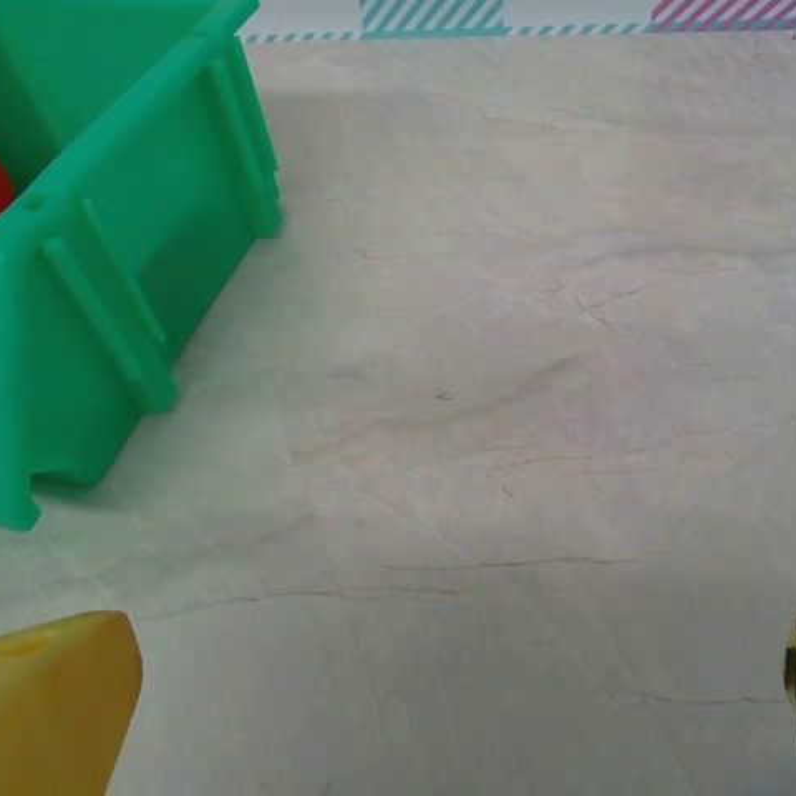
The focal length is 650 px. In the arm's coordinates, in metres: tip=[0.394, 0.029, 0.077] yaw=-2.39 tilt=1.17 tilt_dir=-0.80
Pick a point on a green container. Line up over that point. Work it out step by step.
Green container: pixel (118, 115)
Spot straight below the gripper: (477, 753)
Gap right in the image ≈ -0.089 m
Gap up in the image ≈ 0.136 m
Image right, in the arm's axes = (cos(yaw), sin(yaw)) = (cos(-2.39), sin(-2.39)) = (-0.731, -0.683)
Image up, in the arm's axes = (-sin(yaw), cos(yaw)) = (0.683, -0.731)
Move = gap right * image right + gap up * image up = -0.089 * (-0.731, -0.683) + 0.136 * (0.683, -0.731) = (0.158, -0.039) m
New position = tip + move = (0.394, 0.029) + (0.158, -0.039) = (0.552, -0.010) m
Length of the move = sqrt(0.158^2 + (-0.039)^2) = 0.163 m
Lined up before the move (within 0.02 m)? 0.163 >= 0.02, so no
